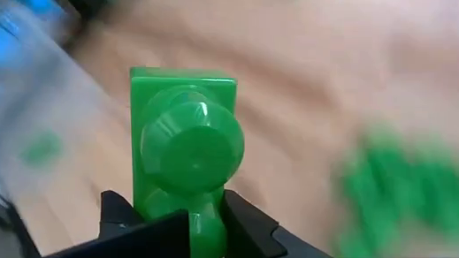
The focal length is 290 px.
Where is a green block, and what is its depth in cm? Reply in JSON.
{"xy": [187, 134], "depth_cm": 7.8}
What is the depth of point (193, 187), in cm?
8.3
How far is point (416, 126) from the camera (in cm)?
25.8
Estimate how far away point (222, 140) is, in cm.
8.1
